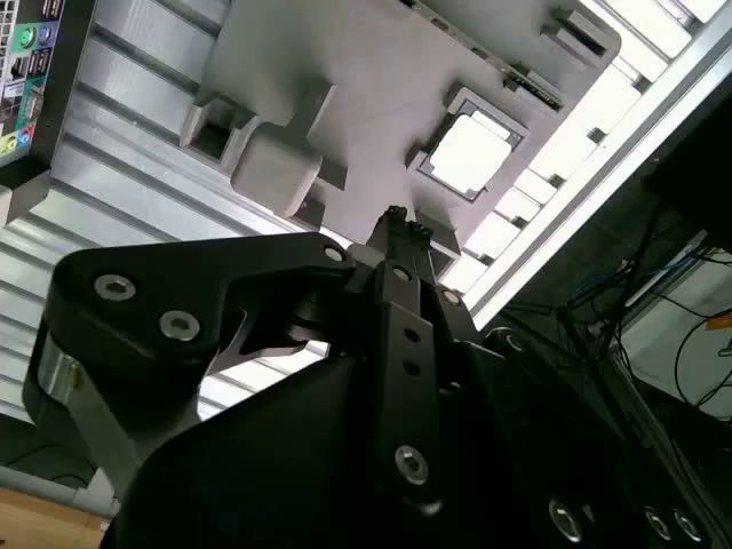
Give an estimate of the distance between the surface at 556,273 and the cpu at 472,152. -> approximately 119.5 cm
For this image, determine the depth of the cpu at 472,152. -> approximately 29.9 cm
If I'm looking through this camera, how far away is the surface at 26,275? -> approximately 38.2 cm
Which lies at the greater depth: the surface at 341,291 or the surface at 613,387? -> the surface at 613,387
